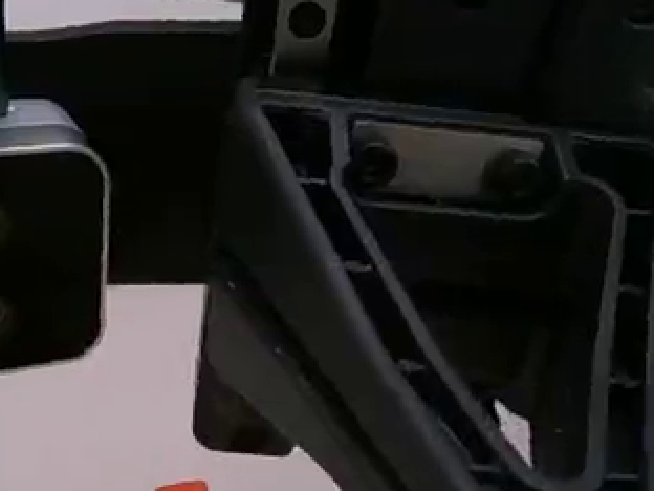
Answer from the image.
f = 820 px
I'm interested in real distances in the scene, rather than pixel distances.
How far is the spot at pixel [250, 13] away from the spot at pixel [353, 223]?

4.9 centimetres

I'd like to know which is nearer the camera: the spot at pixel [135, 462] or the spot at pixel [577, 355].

the spot at pixel [577, 355]

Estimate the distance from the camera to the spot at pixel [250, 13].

13.6 centimetres

